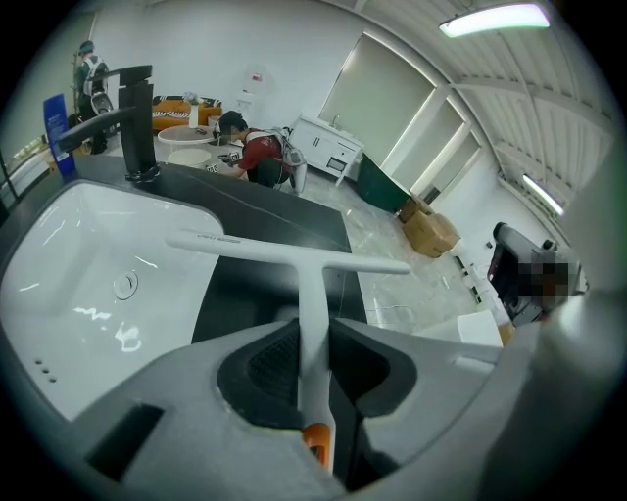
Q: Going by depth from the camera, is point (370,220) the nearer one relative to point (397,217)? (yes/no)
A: yes
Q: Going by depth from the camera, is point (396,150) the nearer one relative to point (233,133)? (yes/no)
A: no
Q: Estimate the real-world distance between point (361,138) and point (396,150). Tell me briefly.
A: Around 0.76 metres, point to point.
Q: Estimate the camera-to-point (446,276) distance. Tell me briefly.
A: Somewhere near 2.20 metres.
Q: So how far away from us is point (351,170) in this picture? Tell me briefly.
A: About 2.61 metres.
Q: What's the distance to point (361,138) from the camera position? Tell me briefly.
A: Somewhere near 2.31 metres.
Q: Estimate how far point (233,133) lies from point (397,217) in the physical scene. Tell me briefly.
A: That's roughly 2.98 metres.
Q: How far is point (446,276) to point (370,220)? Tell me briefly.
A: Around 1.88 metres.
